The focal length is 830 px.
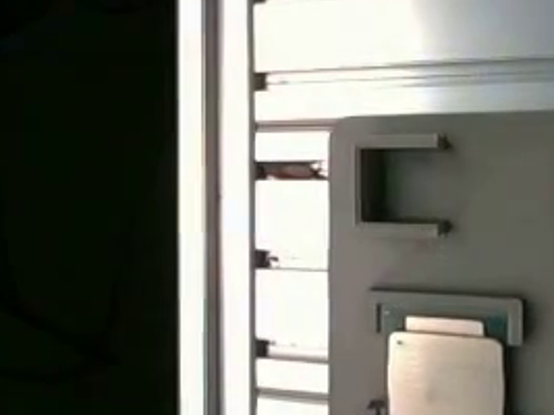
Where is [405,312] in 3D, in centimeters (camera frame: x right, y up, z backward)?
(4.3, -3.5, -29.7)

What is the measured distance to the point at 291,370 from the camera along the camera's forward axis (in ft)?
1.05

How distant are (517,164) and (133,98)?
0.91 metres

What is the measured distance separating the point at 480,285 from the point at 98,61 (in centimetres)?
94.9

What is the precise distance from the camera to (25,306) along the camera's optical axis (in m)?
1.23

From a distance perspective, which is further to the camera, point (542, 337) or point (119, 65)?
point (119, 65)

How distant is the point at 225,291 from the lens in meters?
0.33

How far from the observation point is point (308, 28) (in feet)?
1.03

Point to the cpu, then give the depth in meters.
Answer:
[447, 384], 0.292 meters

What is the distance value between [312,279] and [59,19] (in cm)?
96.5

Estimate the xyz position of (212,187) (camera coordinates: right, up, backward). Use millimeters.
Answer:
(-26, 8, -324)

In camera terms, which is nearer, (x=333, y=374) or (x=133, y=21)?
(x=333, y=374)

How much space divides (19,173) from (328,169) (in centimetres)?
99.4

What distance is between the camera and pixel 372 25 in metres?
0.31

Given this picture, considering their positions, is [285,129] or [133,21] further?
[133,21]

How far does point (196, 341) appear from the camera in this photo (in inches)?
12.68

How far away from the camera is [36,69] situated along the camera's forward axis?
118.9 cm

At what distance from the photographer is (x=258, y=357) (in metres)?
0.32
